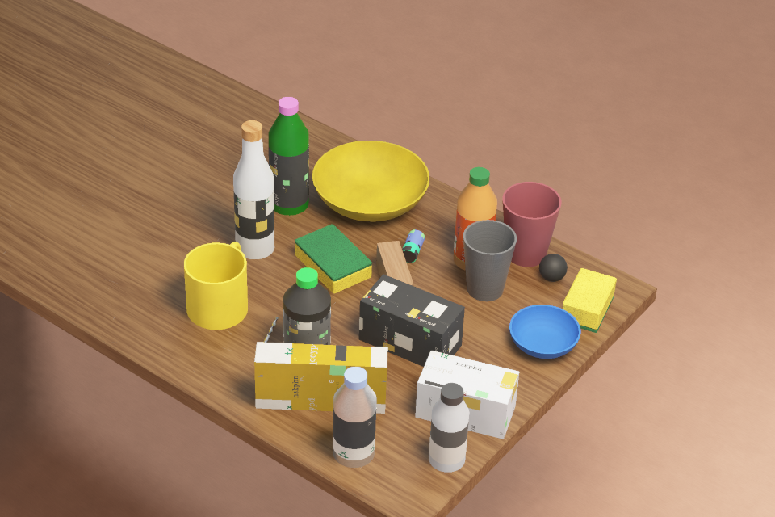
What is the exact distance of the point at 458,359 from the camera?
7.703 ft

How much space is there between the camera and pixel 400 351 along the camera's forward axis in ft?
8.004

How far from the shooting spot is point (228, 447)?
3189 mm

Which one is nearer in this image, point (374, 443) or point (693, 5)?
point (374, 443)

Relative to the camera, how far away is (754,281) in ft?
11.776

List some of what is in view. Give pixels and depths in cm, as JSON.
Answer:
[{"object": "bottle", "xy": [449, 430], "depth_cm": 223.0}]

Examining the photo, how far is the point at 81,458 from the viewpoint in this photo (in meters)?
3.159

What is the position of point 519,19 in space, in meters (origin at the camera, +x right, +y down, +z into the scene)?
(0.335, -0.606, 4.314)

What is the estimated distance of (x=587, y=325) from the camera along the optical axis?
249.5 cm

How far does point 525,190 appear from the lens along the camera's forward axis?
2.594 m

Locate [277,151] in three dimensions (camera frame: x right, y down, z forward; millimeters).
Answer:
(-169, -164, 2600)

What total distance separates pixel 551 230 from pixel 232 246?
1.586 ft

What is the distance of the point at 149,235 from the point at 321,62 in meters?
1.591

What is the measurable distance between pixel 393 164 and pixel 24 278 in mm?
616

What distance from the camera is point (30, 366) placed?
10.940 feet

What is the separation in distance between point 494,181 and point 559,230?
0.214 meters

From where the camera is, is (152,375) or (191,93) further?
(191,93)

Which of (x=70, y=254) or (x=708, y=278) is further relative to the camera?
(x=708, y=278)
